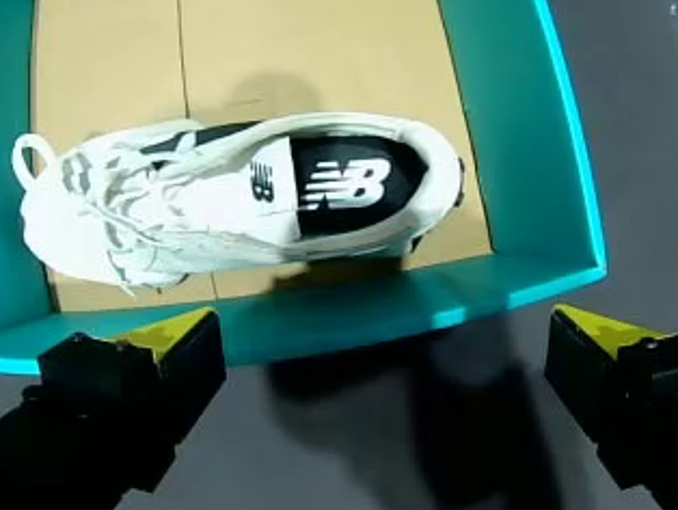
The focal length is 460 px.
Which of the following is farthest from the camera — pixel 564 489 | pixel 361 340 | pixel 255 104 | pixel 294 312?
pixel 564 489

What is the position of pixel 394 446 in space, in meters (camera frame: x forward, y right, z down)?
(0.351, 0.040, 0.158)

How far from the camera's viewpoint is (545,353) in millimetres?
354

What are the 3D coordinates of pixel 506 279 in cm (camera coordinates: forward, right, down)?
(23.2, 8.7, 1.5)

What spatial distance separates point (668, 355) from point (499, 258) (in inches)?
9.29

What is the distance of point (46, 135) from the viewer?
0.31 m

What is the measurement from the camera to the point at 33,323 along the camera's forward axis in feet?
0.91

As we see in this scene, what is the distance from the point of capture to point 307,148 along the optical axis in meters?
0.27

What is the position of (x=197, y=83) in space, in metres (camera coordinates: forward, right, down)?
(0.316, -0.109, -0.124)

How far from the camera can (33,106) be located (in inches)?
12.04

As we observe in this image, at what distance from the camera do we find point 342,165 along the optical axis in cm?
27.6

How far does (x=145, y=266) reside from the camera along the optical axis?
25.1 cm

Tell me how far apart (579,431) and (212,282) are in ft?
1.12

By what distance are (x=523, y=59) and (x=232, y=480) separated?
376mm

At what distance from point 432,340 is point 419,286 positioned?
0.09m

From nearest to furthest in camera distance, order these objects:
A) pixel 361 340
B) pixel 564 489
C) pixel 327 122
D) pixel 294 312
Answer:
1. pixel 361 340
2. pixel 327 122
3. pixel 294 312
4. pixel 564 489

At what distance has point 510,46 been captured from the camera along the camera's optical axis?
0.24 metres

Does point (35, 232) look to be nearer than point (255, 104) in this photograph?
Yes

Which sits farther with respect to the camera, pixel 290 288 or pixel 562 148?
pixel 290 288

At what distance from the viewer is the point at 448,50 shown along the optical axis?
0.33 m

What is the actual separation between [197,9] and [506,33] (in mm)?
234

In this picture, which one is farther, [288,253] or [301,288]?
[301,288]

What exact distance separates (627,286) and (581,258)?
0.20m
